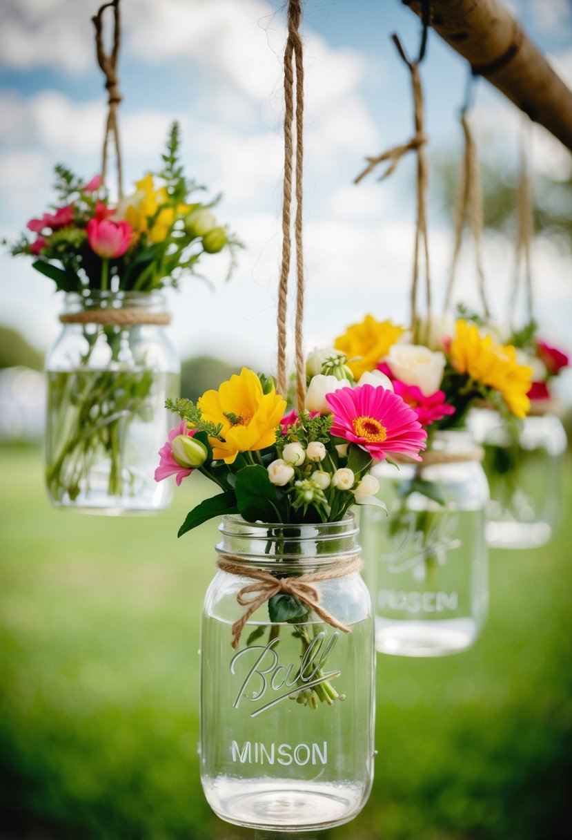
1. What would a ruler say the glass mason jar at pixel x=288, y=684 is, lengthwise?
roughly 166 mm
2. How wide does the hand have to open to take the glass mason jar at pixel x=288, y=684?
roughly 93 mm
3. Tell me how far into the scene the glass mason jar at pixel x=288, y=684 sits, measured from the camera.
roughly 702 mm
4. What is the longest measurement of the flower bouquet in jar at pixel x=115, y=324?
roughly 302 mm
5. The hanging twine loop at pixel x=422, y=166 is how far from the camera?
roughly 950 mm
6. what length is the hanging twine loop at pixel x=422, y=166
roughly 240 mm
